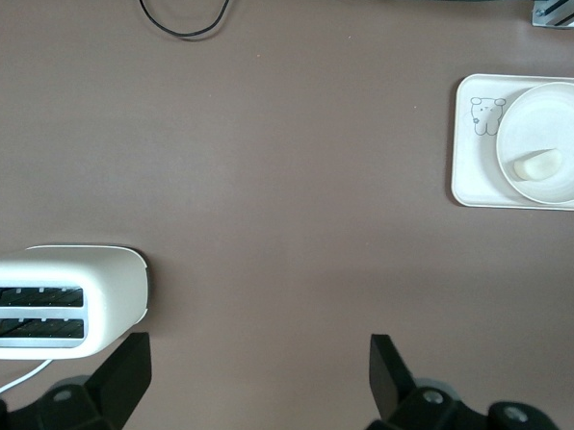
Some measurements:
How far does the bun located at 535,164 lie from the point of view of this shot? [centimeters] 60.2 cm
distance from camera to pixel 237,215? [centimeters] 63.3 cm
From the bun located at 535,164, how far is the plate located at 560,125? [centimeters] 9.2 cm
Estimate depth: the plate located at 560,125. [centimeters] 62.6 cm
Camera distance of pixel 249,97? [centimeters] 62.5 cm
